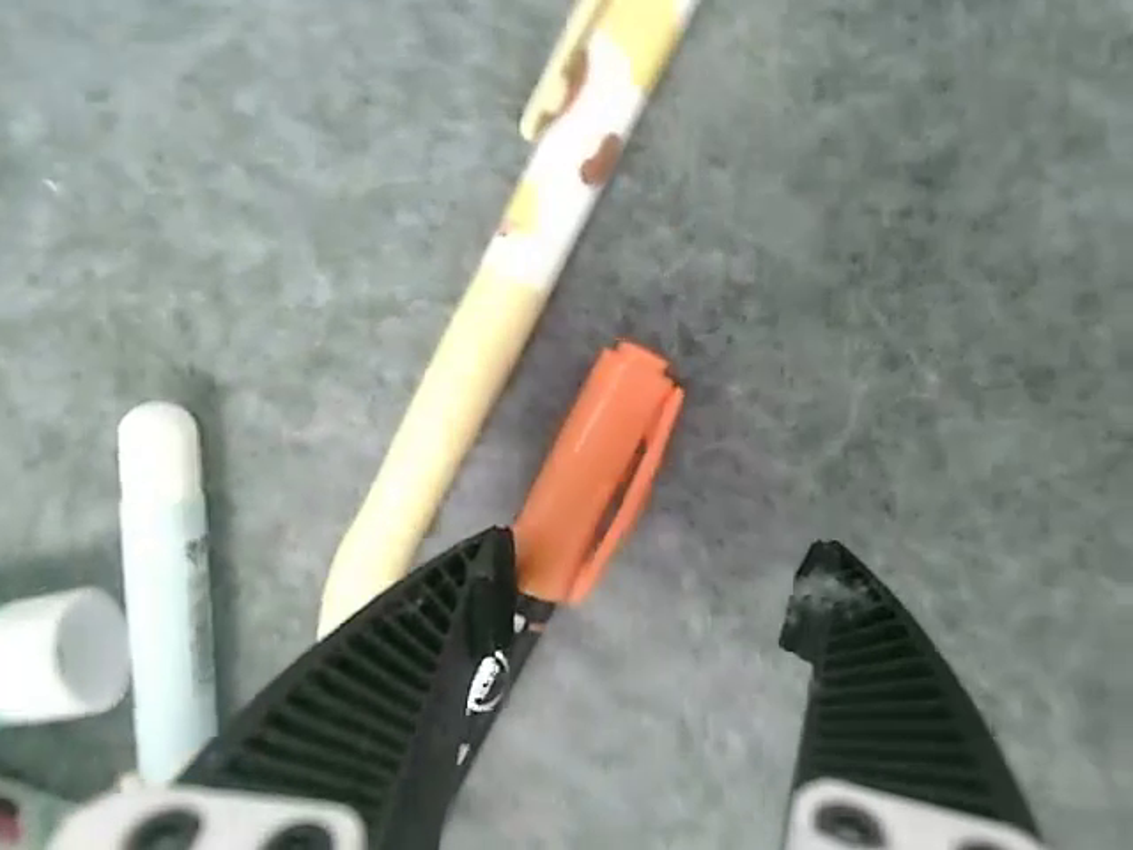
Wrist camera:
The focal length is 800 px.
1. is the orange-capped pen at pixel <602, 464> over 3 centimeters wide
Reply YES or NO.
NO
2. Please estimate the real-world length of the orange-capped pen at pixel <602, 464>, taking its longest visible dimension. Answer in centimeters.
4.3 centimeters
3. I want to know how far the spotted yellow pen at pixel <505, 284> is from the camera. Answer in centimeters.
12.3 centimeters
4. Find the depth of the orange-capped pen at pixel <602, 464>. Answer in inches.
4.9 inches
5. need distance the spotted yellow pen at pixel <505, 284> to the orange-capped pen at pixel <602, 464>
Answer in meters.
0.032 meters
